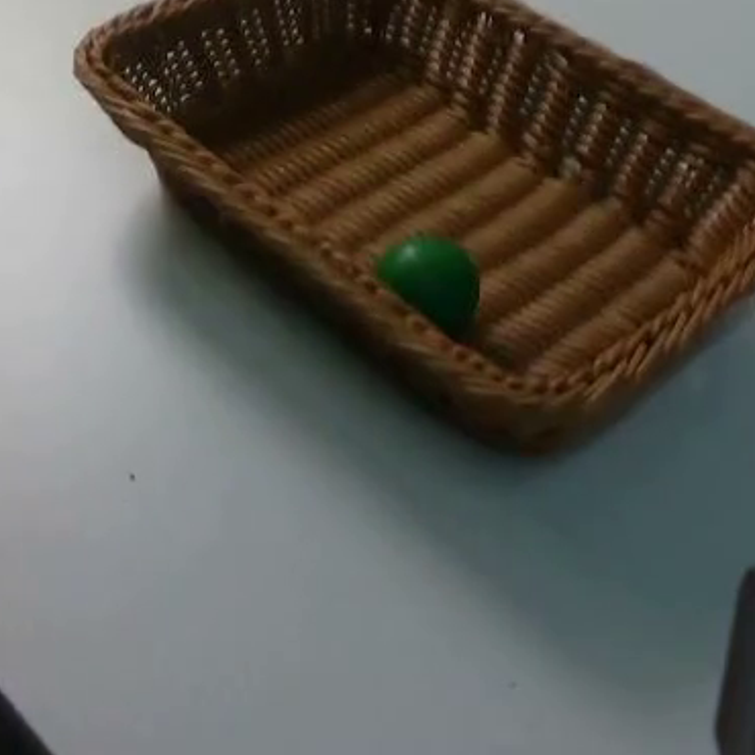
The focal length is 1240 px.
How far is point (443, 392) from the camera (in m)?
0.474
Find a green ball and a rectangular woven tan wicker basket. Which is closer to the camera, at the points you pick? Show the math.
Green ball: pixel (427, 270), depth: about 49.4 cm
Rectangular woven tan wicker basket: pixel (341, 98), depth: about 63.0 cm
Comparison: 49.4 < 63.0
Closer: green ball
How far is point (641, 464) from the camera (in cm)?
48.6
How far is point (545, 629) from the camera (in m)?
0.433
